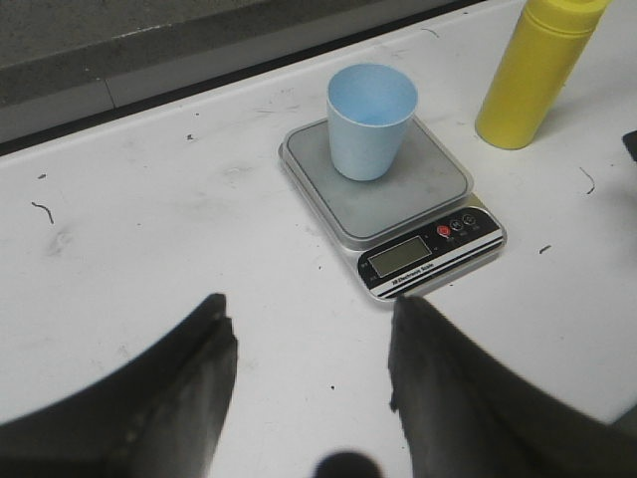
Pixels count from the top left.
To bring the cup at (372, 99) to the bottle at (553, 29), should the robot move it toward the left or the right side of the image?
right
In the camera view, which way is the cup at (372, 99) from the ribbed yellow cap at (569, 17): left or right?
left
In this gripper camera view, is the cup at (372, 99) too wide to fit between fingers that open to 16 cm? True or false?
false
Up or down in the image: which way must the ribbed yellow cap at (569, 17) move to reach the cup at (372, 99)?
down
